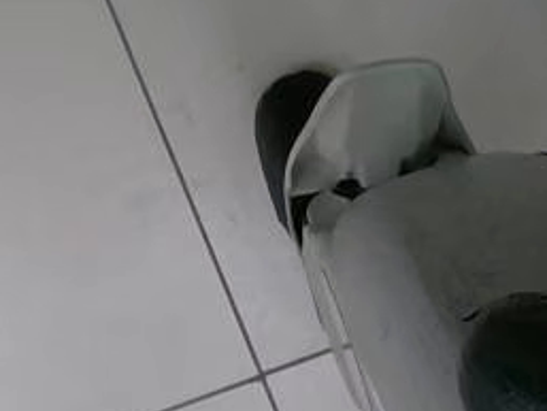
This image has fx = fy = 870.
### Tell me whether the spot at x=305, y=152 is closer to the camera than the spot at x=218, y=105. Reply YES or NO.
YES

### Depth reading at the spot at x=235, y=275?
approximately 60.2 cm

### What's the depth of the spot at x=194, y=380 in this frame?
approximately 61.3 cm

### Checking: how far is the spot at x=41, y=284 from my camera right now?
approximately 59.1 cm

